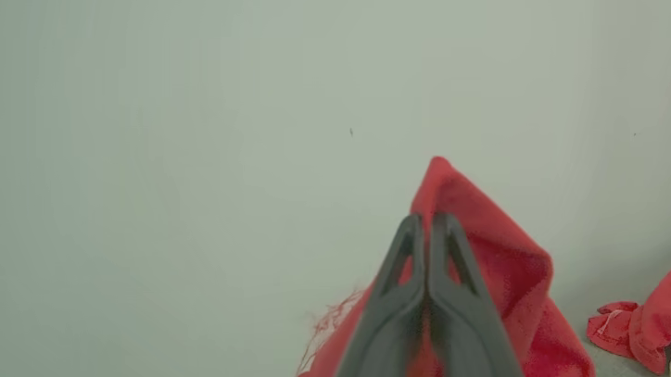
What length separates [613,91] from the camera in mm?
700

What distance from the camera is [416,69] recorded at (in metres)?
0.572

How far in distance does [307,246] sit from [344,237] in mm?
50

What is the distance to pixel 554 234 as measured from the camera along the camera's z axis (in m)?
0.731

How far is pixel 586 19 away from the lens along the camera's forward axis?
64.4 cm

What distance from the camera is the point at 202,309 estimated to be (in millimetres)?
551

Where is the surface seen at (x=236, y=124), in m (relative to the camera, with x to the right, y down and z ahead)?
(-0.104, -0.069, 0.517)

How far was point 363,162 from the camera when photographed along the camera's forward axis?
0.577m

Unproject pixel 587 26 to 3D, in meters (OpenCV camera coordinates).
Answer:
(0.392, -0.259, 0.646)

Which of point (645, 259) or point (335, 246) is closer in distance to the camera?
point (335, 246)

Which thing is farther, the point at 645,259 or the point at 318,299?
the point at 645,259

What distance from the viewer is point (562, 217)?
728 millimetres

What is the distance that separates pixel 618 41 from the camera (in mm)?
676

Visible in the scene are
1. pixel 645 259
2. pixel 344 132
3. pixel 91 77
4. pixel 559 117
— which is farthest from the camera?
pixel 645 259

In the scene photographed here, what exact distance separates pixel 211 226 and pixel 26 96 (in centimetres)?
20.3

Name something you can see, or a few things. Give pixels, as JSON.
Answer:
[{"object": "red garment", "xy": [520, 295]}]

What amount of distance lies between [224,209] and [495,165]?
0.388m

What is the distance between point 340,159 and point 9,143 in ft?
1.049
